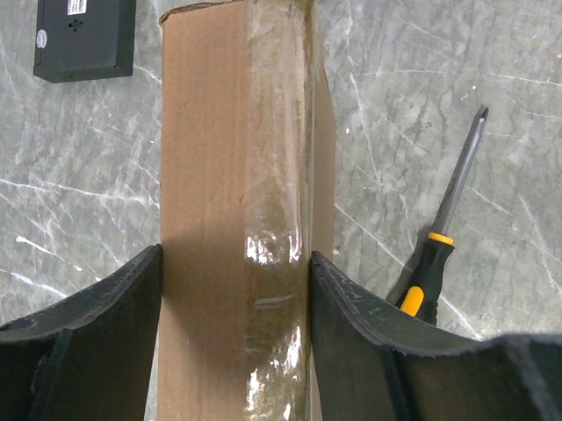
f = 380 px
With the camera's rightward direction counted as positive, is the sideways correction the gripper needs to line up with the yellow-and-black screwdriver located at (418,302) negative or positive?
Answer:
positive
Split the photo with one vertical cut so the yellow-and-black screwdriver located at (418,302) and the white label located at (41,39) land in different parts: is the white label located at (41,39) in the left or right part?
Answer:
left
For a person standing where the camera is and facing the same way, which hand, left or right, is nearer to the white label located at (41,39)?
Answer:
left
